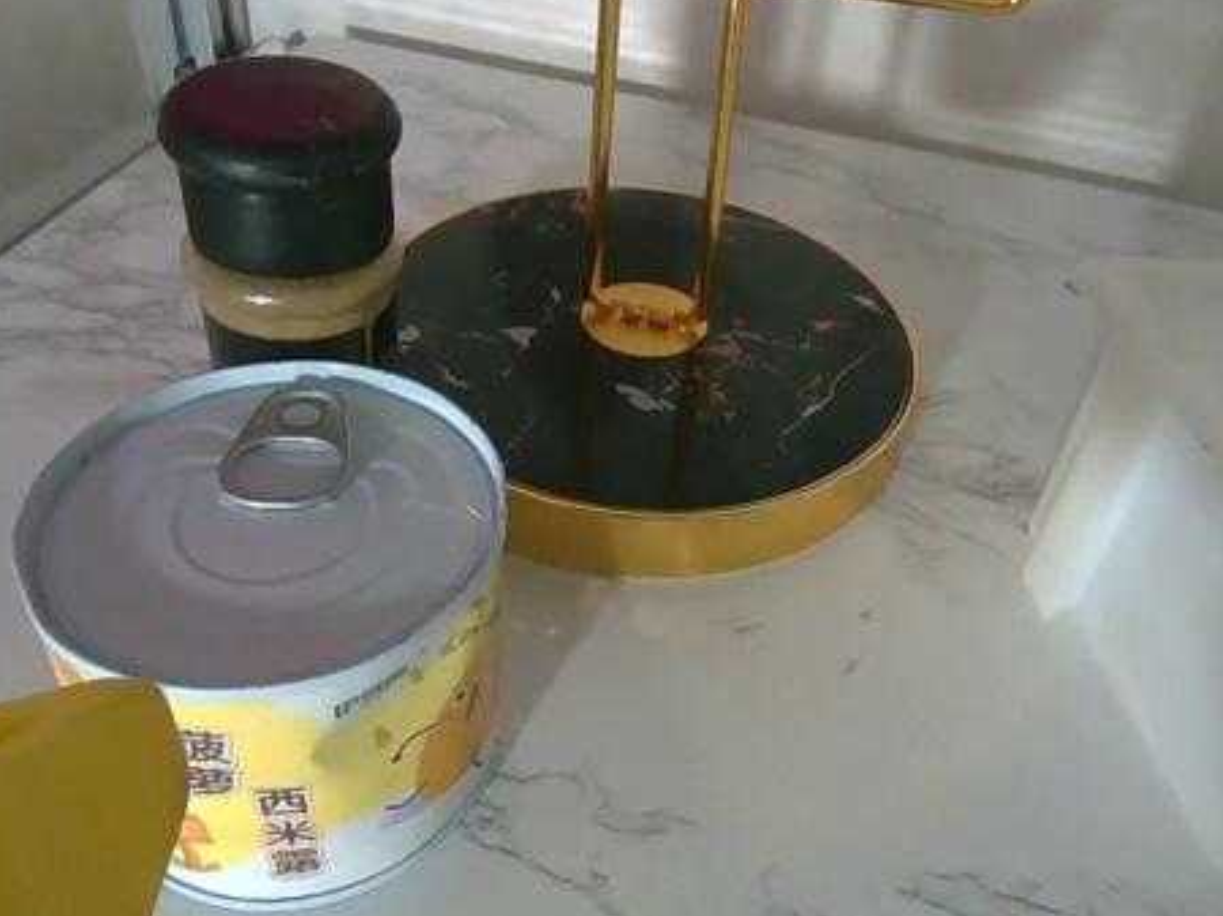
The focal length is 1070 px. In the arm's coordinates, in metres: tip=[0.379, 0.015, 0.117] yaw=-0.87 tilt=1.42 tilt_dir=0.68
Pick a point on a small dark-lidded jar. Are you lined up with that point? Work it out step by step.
Small dark-lidded jar: at (278, 213)
Going straight down, the gripper lands: below the picture
Error right in the picture ≈ -0.075 m
Error up in the picture ≈ 0.108 m
Picture right, in the arm's axes = (cos(yaw), sin(yaw)) = (cos(-0.87), sin(-0.87)) = (0.645, -0.764)
Picture up, in the arm's axes = (-sin(yaw), cos(yaw)) = (0.764, 0.645)
Move = error right * picture right + error up * picture up = -0.075 * (0.645, -0.764) + 0.108 * (0.764, 0.645) = (0.034, 0.127) m
Target = tip + move = (0.379, 0.015) + (0.034, 0.127) = (0.413, 0.142) m
Distance to move = sqrt(0.034^2 + 0.127^2) = 0.131 m
Lined up (within 0.02 m)? 0.131 >= 0.02, so no
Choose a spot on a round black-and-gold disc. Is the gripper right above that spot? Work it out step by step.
Round black-and-gold disc: at (656, 376)
Going straight down, the gripper lands: below the picture
Error right in the picture ≈ -0.005 m
Error up in the picture ≈ 0.168 m
Picture right, in the arm's axes = (cos(yaw), sin(yaw)) = (cos(-0.87), sin(-0.87)) = (0.645, -0.764)
Picture up, in the arm's axes = (-sin(yaw), cos(yaw)) = (0.764, 0.645)
Move = error right * picture right + error up * picture up = -0.005 * (0.645, -0.764) + 0.168 * (0.764, 0.645) = (0.125, 0.112) m
Target = tip + move = (0.379, 0.015) + (0.125, 0.112) = (0.504, 0.127) m
Distance to move = sqrt(0.125^2 + 0.112^2) = 0.168 m
Lined up (within 0.02 m)? 0.168 >= 0.02, so no
